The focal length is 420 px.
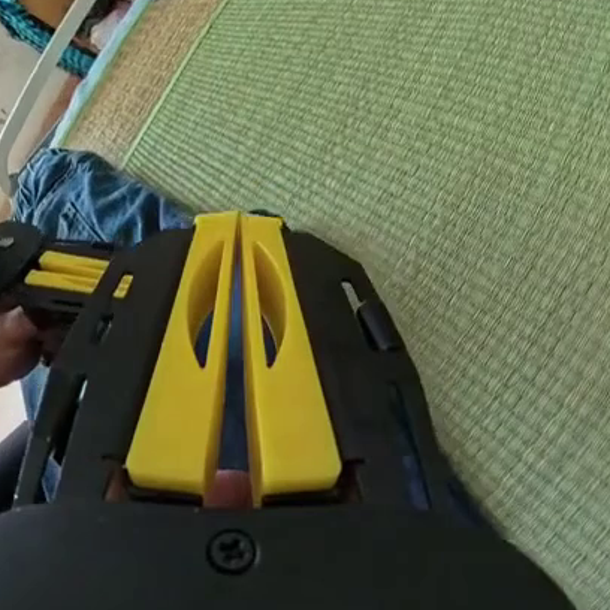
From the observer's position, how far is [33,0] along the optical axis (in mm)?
1486

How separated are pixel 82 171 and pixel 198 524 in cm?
50.0

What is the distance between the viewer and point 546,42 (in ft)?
0.705

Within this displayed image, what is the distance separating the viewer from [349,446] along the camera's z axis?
0.071 meters

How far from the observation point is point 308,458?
69 millimetres

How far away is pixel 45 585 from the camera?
0.134ft

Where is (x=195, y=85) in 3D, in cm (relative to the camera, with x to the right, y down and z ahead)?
(-12.9, -26.2, 44.7)

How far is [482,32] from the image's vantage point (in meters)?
0.242

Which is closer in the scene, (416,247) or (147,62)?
(416,247)

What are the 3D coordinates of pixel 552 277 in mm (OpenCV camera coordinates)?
(131, -10, 205)

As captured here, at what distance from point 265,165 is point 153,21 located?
0.493 meters

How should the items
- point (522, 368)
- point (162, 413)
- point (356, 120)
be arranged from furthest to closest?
point (356, 120)
point (522, 368)
point (162, 413)

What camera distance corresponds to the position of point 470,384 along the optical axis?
221 millimetres

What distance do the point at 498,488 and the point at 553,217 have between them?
14.2 centimetres

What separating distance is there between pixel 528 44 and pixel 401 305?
0.626ft

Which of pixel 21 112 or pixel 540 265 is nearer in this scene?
pixel 540 265

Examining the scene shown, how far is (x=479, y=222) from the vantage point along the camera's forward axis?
23.4 centimetres

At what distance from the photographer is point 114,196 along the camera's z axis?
39.6 cm

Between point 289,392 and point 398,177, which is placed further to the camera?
point 398,177

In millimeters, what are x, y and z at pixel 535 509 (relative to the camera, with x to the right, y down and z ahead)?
(117, 104, 186)

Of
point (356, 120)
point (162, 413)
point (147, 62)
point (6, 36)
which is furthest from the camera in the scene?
point (6, 36)

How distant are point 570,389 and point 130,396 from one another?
20.4 cm
